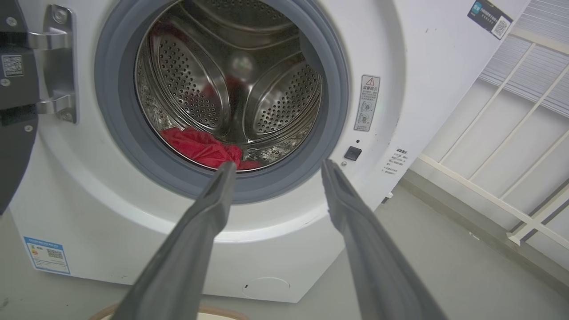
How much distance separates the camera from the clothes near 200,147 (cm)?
48.7 centimeters.

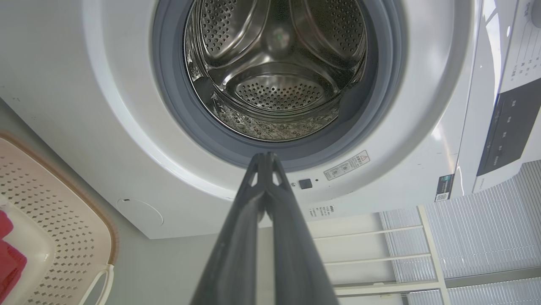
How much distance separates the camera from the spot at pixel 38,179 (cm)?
30.2 centimeters.

